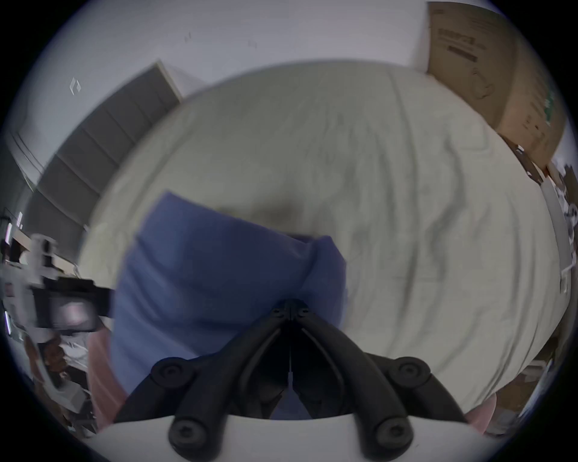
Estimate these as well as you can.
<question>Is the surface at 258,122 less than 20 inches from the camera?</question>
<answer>yes</answer>
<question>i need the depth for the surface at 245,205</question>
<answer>about 7.3 inches</answer>
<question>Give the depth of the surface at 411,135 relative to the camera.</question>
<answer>about 7.5 inches</answer>
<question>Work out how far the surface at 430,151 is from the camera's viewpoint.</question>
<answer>about 6.8 inches</answer>
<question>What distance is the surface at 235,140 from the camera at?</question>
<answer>about 10.1 inches</answer>
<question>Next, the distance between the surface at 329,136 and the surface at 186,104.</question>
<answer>about 31.2 inches</answer>
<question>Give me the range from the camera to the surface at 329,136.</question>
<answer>about 8.4 inches</answer>
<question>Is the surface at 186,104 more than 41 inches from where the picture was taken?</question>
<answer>no</answer>
